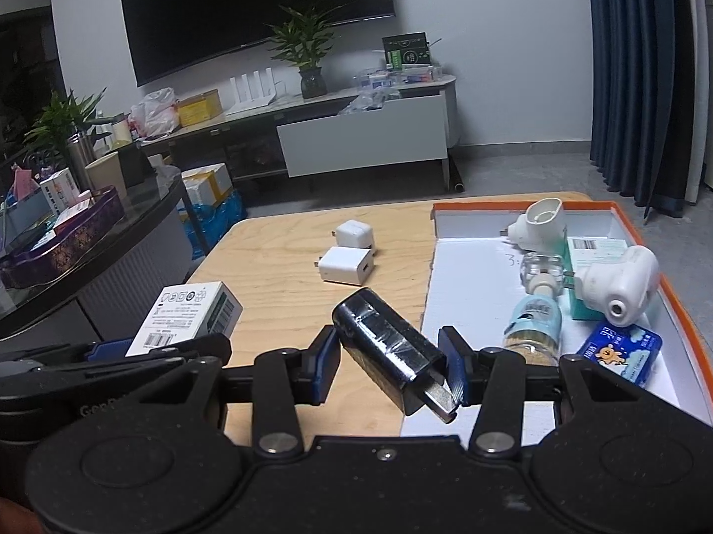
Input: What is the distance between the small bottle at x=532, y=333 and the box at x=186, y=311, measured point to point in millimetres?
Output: 230 mm
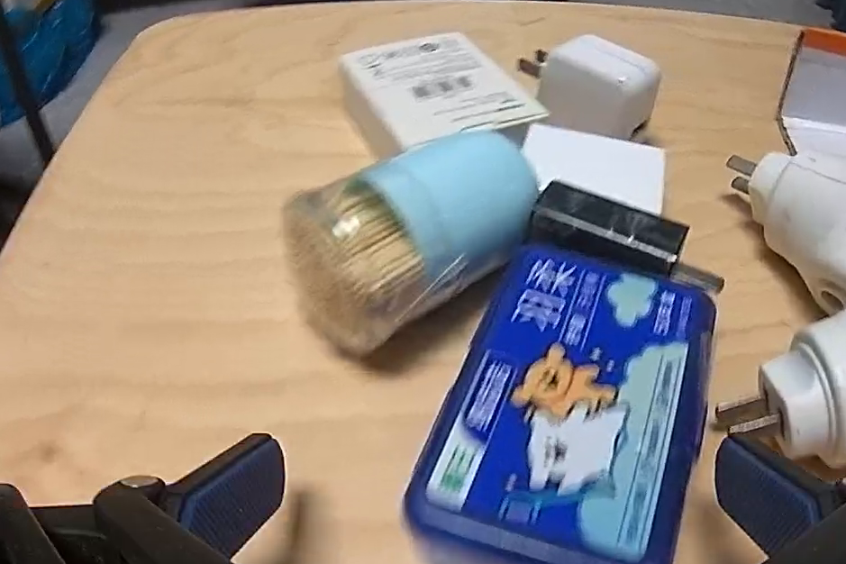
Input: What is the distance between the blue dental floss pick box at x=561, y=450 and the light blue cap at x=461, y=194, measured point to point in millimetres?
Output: 85 mm
